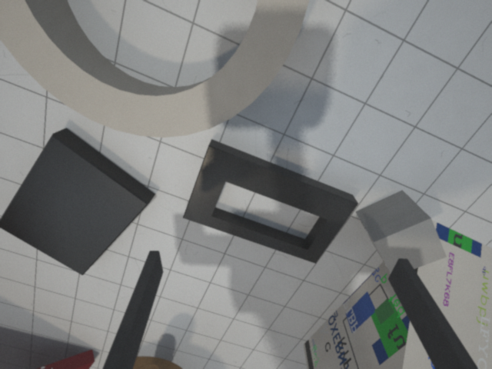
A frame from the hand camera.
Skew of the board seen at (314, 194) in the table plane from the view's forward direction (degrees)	72°
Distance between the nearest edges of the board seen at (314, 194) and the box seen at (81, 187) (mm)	18 millimetres
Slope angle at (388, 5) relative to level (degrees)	0°
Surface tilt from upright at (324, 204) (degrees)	90°
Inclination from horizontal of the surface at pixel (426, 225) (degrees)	1°
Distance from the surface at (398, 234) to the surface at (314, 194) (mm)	41 millimetres
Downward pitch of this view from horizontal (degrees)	63°
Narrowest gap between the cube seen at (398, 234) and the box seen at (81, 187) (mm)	108 millimetres
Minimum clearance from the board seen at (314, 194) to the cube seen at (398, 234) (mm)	7 millimetres
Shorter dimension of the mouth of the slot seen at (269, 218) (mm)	22 millimetres
